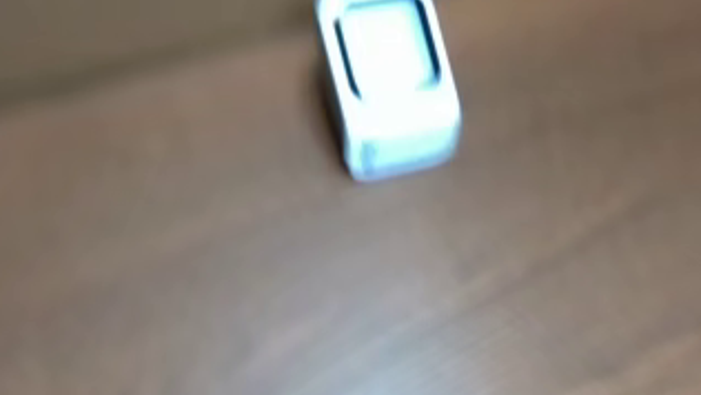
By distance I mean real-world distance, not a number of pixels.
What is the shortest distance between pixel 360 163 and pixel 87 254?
21.1 centimetres

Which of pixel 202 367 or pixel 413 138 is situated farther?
pixel 413 138

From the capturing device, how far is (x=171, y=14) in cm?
59.3

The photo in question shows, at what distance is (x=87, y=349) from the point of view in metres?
0.496

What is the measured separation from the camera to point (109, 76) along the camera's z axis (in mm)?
606

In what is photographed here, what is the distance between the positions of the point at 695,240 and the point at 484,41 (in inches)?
9.90

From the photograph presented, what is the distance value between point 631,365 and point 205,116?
385 mm

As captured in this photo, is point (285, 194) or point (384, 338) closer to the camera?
point (384, 338)

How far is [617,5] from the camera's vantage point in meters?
0.695

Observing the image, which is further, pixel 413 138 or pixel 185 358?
pixel 413 138

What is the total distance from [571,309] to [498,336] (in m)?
0.064

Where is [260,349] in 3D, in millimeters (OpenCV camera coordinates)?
(-63, 108, 506)

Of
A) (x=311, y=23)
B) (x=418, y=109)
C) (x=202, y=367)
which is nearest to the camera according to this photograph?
(x=202, y=367)

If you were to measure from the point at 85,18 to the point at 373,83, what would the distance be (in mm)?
222

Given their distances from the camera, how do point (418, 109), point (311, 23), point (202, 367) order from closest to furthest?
point (202, 367), point (418, 109), point (311, 23)

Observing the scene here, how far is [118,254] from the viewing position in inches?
20.97

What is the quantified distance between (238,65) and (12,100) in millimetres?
179

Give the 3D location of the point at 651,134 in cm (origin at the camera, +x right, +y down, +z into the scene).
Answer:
(26.3, -5.5, 62.7)

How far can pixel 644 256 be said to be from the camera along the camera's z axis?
568 mm

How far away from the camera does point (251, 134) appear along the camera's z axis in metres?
0.591

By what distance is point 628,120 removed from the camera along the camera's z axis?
632 millimetres

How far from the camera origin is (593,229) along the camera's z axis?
0.575m

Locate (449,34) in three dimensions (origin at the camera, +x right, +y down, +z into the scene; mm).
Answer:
(89, -144, 659)
